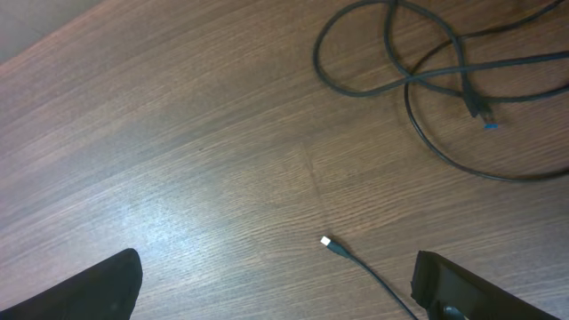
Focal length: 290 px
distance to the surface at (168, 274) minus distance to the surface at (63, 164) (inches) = -2.2
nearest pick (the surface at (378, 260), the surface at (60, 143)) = surface at (378, 260)
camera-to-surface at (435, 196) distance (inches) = 10.1
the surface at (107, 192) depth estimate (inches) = 13.6
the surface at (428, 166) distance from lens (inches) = 10.3
